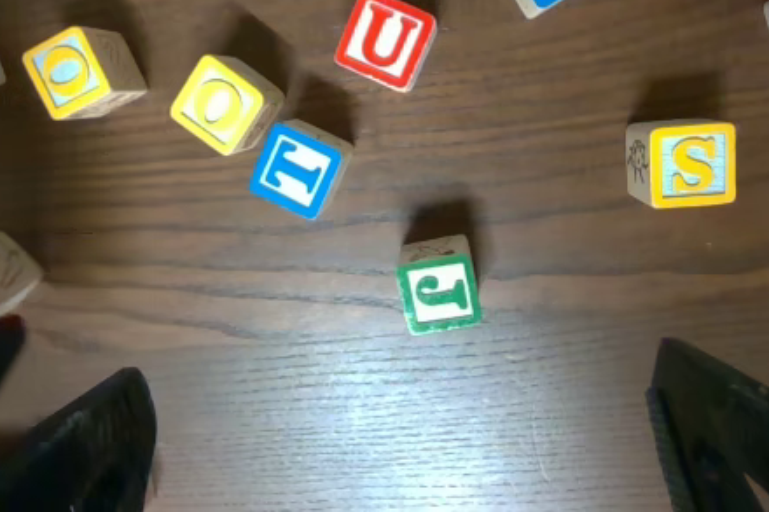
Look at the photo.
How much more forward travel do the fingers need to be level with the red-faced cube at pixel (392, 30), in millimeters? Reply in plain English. The approach-axis offset between the TCP and the red-faced cube at pixel (392, 30) is 144 millimeters.
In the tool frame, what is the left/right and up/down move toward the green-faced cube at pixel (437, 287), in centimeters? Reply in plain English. To center the green-faced cube at pixel (437, 287) on the tool axis, the gripper moves 2.0 centimeters to the right and 5.6 centimeters down.
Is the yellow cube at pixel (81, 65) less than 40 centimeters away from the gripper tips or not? yep
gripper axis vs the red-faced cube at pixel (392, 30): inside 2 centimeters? nope
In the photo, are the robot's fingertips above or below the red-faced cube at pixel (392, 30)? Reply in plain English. The robot's fingertips appear below the red-faced cube at pixel (392, 30) in the photo.
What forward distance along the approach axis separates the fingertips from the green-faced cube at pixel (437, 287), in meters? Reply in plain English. Depth-wise, along the approach, the green-faced cube at pixel (437, 287) lies in front of the fingers by 0.118 meters.
